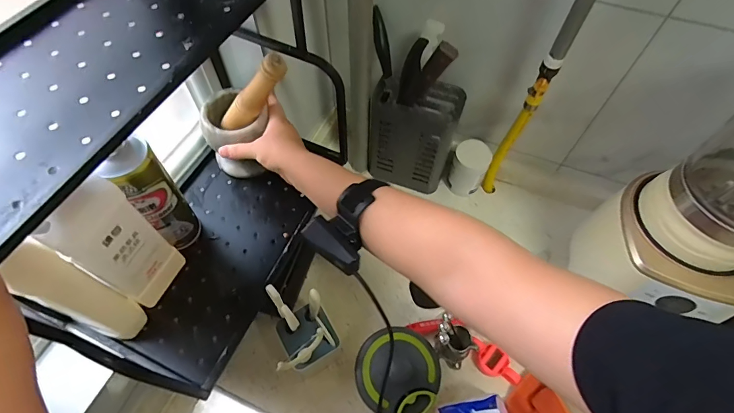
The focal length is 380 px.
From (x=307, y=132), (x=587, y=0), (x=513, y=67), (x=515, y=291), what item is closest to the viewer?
(x=515, y=291)

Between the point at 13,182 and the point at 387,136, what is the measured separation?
52.5 cm

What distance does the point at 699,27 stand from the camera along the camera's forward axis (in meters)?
0.493

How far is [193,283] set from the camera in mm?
537

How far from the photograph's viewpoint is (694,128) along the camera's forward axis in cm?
60.0

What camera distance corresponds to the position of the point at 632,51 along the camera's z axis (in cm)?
53.8

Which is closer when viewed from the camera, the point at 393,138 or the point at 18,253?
the point at 18,253

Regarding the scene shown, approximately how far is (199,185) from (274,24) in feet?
0.899

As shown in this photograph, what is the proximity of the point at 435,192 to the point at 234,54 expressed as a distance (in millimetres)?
458

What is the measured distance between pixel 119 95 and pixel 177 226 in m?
0.247

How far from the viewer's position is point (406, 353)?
539 millimetres

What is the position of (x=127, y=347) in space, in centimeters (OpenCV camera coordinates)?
(-30.4, 17.8, 48.6)

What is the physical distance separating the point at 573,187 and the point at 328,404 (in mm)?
596

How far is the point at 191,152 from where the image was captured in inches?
24.52

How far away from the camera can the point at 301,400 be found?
612mm

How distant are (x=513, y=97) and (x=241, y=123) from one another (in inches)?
16.56

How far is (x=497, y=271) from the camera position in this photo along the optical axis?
0.317 metres

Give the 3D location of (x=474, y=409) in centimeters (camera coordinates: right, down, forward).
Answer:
(14.7, 27.8, 52.6)

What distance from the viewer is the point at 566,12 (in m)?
0.470

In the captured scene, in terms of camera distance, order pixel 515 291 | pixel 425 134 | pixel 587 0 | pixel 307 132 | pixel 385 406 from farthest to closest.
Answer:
pixel 307 132 → pixel 425 134 → pixel 385 406 → pixel 587 0 → pixel 515 291

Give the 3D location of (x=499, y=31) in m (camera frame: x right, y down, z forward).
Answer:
(0.193, -0.256, 0.560)

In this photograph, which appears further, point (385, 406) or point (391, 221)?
point (385, 406)
